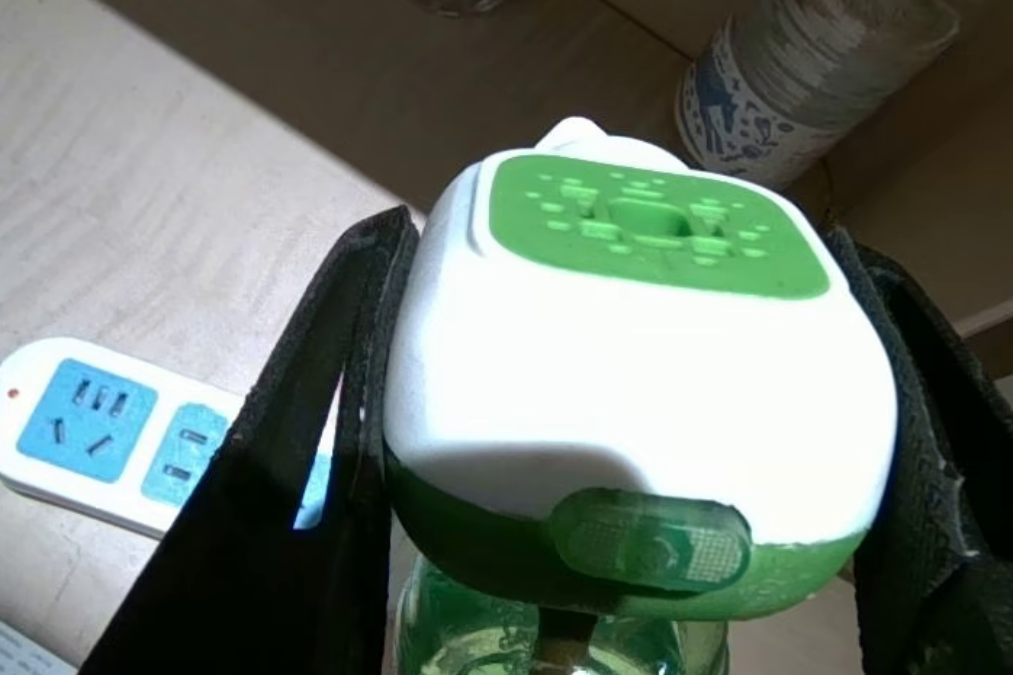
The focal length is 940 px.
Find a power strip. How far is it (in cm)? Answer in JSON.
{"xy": [102, 430], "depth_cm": 31.3}
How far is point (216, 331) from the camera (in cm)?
36.2
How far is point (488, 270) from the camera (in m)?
0.084
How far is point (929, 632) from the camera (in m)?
0.078
